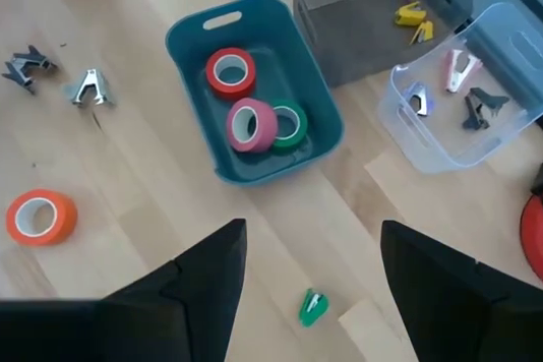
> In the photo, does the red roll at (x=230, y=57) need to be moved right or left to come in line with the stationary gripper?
right
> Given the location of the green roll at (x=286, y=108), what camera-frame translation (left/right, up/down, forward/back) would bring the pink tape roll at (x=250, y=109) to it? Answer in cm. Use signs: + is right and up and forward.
+4.1, +0.6, +2.4
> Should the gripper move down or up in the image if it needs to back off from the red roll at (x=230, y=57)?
down
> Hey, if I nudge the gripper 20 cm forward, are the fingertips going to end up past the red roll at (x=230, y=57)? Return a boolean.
False
